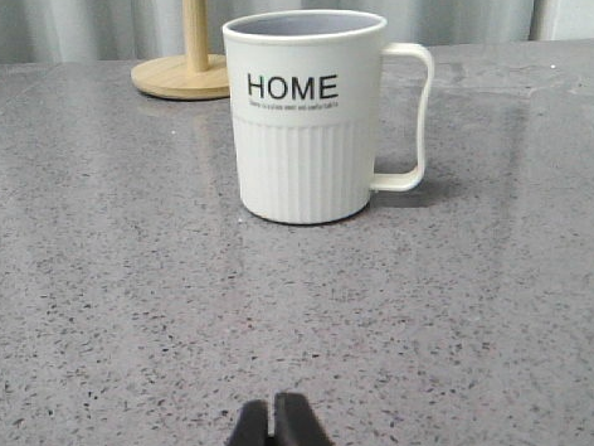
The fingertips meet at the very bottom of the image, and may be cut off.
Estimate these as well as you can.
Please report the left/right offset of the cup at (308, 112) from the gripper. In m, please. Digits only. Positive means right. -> +0.017
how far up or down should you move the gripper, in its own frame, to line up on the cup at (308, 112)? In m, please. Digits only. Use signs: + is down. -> -0.038
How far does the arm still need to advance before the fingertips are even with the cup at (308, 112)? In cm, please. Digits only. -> 21.3
